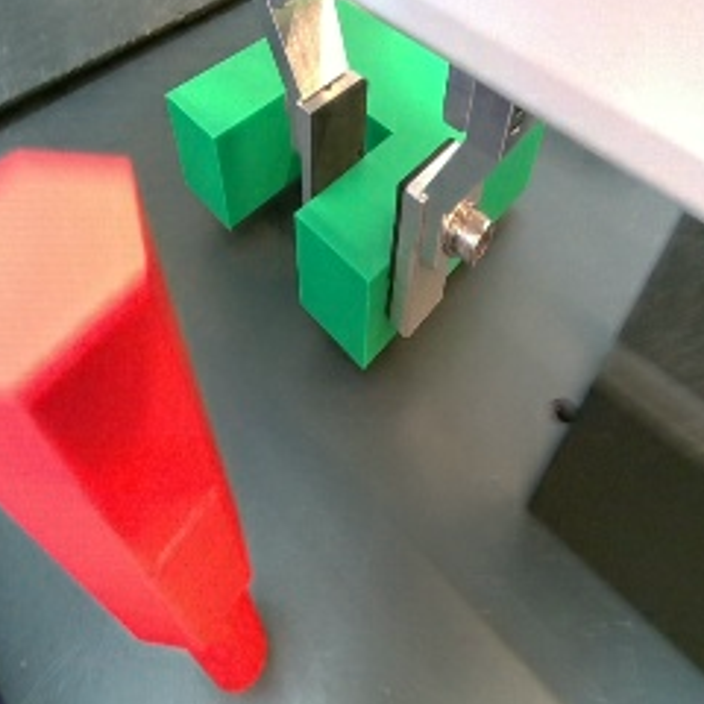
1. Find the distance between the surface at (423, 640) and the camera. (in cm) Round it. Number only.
12
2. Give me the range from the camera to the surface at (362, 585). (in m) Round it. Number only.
0.12
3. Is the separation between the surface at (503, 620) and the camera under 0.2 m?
Yes
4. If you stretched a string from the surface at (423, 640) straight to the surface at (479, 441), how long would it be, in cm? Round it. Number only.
5
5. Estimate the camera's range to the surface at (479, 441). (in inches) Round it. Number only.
6
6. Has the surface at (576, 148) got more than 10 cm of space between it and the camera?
Yes
